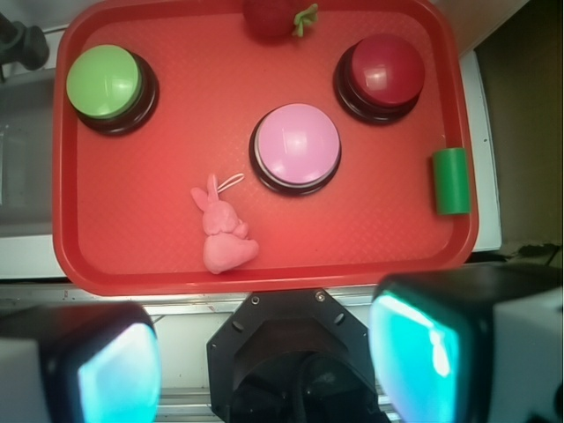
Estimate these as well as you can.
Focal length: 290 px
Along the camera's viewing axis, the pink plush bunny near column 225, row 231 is 0.273 meters out.
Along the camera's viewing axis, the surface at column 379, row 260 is 0.285 meters out.
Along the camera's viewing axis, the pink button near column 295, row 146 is 0.259 meters out.
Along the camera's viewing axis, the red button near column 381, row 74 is 0.262 meters out.
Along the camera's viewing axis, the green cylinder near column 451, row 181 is 0.273 meters out.
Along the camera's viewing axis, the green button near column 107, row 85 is 0.266 meters out.
